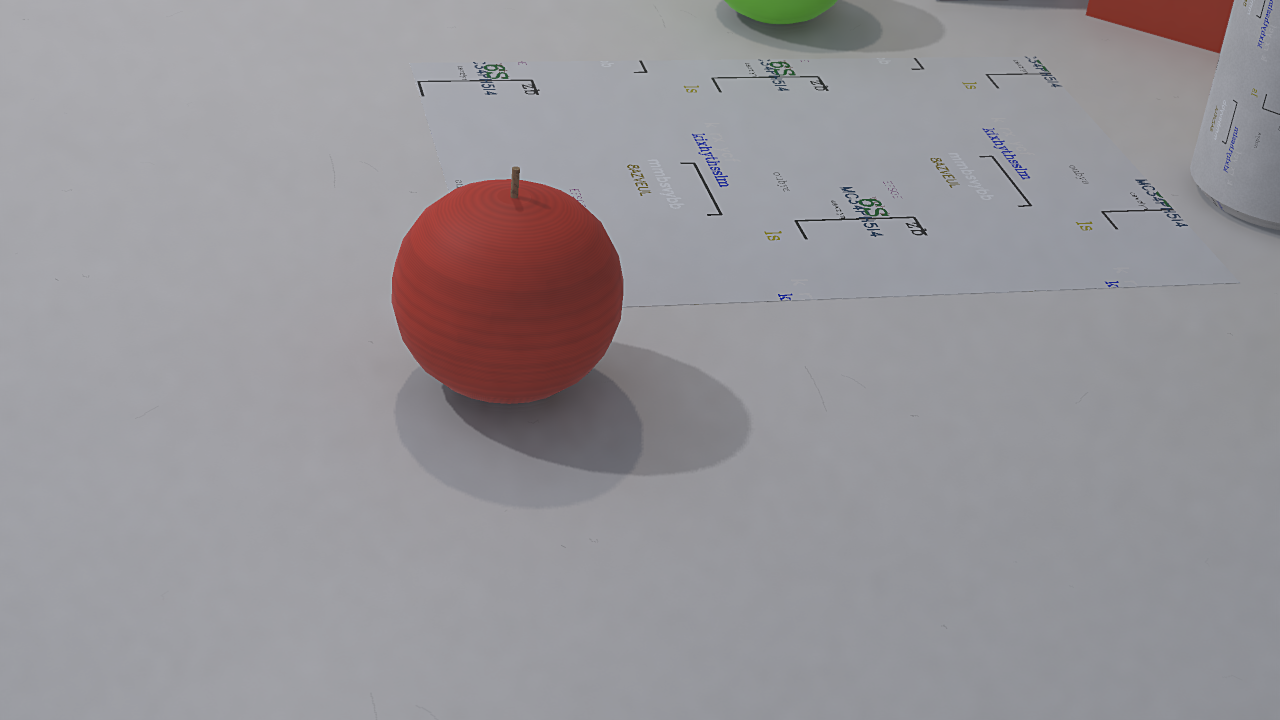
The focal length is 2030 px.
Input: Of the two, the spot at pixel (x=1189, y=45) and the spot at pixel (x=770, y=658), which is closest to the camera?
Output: The spot at pixel (x=770, y=658).
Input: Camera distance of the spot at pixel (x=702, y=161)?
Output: 83.7 cm.
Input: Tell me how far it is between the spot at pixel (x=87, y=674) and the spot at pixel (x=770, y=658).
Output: 18.8 cm.
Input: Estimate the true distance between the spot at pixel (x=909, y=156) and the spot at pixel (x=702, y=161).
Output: 9.1 cm.
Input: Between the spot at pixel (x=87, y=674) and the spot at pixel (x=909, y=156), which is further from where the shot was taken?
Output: The spot at pixel (x=909, y=156).
